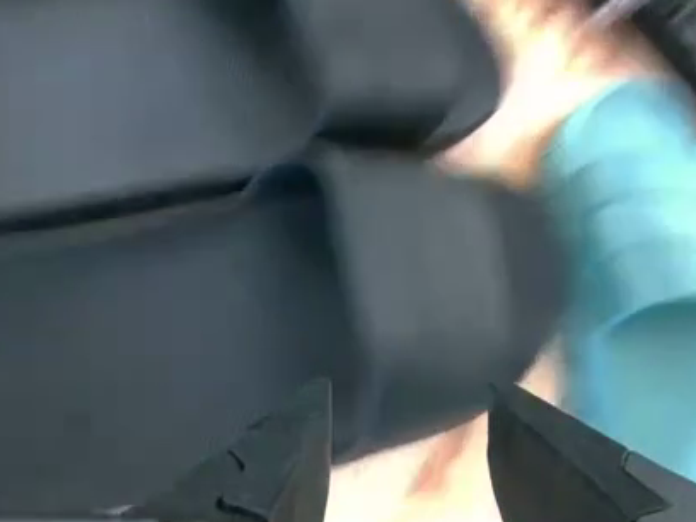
Query: how much sideways and how much vertical for the gripper to target the black slide seen at (x=46, y=111)
Result: 11 cm to the left, 6 cm up
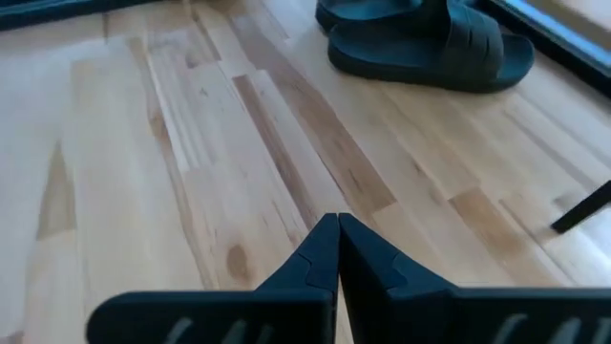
Query: how much sideways and how much vertical for the gripper to target the strap seen at (x=472, y=55)
Result: 17 cm to the right, 6 cm up
